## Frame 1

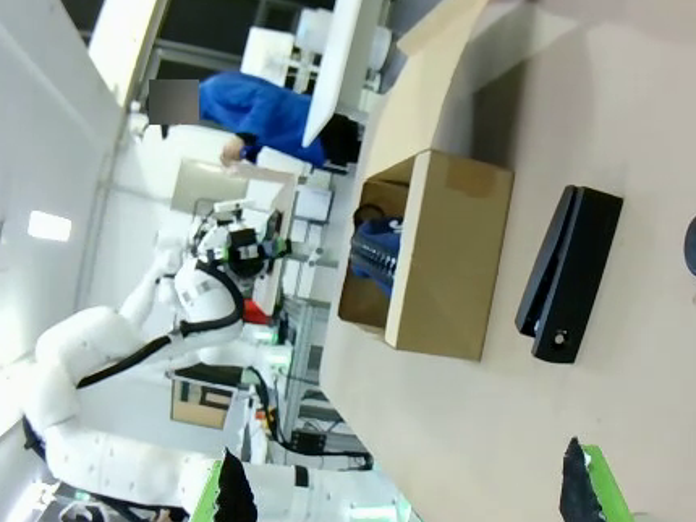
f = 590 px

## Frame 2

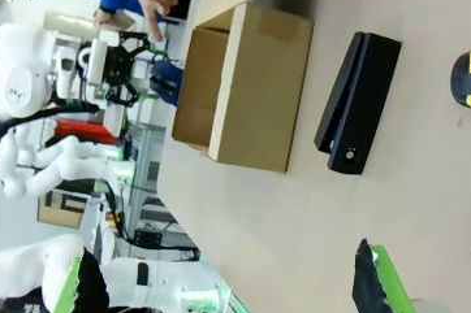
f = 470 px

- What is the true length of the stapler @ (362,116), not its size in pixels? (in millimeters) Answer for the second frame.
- About 122mm.
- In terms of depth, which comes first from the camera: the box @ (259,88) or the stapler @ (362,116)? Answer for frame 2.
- I'd say the stapler.
